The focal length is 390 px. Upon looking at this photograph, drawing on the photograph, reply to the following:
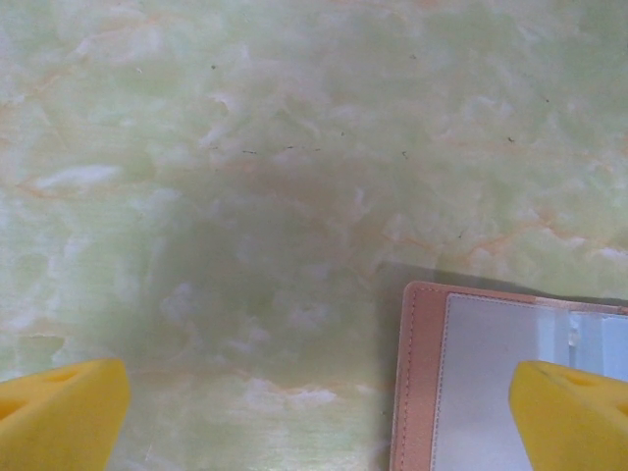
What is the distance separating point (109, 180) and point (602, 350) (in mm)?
220

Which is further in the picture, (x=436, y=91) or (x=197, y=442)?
(x=436, y=91)

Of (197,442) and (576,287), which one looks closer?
(197,442)

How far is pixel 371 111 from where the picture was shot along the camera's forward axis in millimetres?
171

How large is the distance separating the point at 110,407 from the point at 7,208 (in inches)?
3.98

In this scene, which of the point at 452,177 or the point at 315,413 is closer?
the point at 315,413

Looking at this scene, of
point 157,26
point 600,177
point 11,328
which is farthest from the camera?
point 600,177

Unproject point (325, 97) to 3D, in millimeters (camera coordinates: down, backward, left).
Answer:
(-60, -169, -5)

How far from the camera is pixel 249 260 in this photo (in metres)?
0.154

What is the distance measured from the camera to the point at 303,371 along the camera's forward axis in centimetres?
15.0

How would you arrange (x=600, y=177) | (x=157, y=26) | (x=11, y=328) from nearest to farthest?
(x=11, y=328)
(x=157, y=26)
(x=600, y=177)

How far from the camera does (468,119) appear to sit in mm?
178

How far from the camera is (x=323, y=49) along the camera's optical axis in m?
0.172

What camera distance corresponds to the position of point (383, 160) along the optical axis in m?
0.168

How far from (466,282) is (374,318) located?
4.4 cm

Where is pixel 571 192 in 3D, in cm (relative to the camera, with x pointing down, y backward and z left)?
(-2.0, -18.0, -12.1)

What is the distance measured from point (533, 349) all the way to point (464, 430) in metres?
0.045

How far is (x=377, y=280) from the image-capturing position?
160mm

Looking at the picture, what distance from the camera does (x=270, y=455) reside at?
0.473 ft

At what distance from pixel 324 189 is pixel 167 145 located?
6.6cm

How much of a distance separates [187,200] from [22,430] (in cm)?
10.3

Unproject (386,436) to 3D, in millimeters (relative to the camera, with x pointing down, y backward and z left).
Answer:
(79, -151, -28)

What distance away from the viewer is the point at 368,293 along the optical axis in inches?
6.25
